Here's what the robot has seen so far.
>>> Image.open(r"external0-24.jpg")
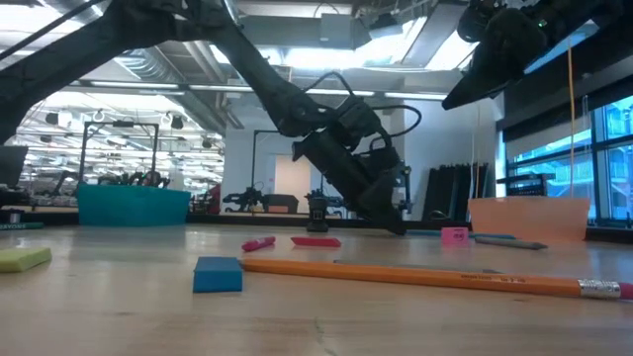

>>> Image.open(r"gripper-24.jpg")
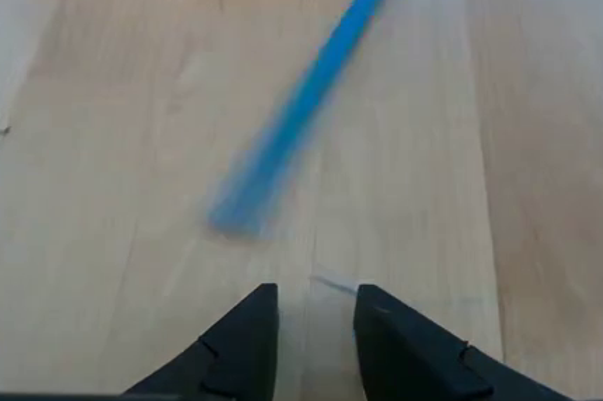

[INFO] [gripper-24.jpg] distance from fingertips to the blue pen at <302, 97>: 0.061 m
